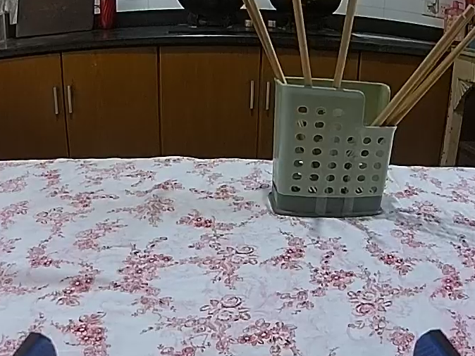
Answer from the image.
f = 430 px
As the camera sees it, how much left or right, up or down, and forward or back does the wooden chopstick at (459, 23) need to travel to get to the grey-green perforated utensil holder at (330, 160)?
=> Left by 107 millimeters; down by 119 millimeters; forward by 116 millimeters.
Does the grey-green perforated utensil holder at (330, 160) measure under 200 millimeters across?
=> Yes.
